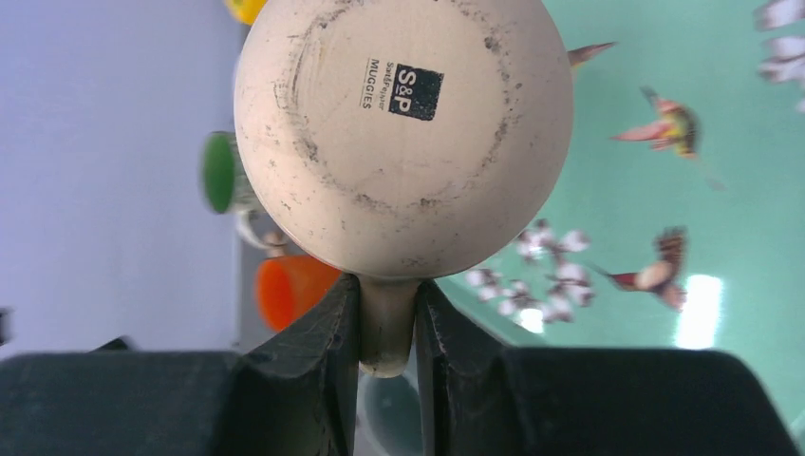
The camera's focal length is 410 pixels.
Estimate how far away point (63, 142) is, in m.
0.569
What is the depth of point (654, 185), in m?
0.283
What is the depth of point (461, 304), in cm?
39.9
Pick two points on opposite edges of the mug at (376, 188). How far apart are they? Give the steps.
True span ≈ 7.3 cm
Opposite edges: (253, 188), (552, 188)
Apparent span = 552 − 253 = 299 px
